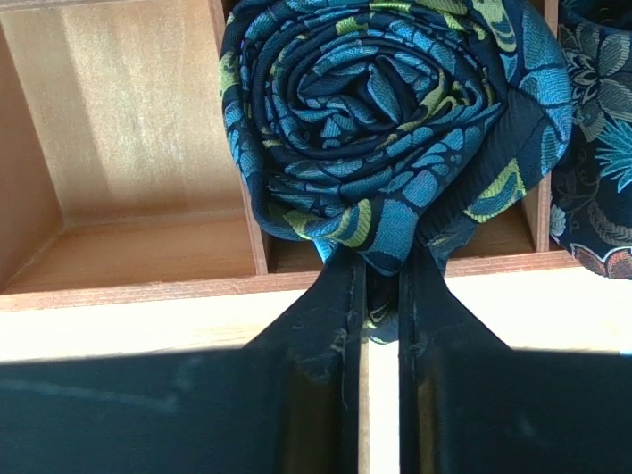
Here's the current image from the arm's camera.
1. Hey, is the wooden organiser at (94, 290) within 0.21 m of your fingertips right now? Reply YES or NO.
YES
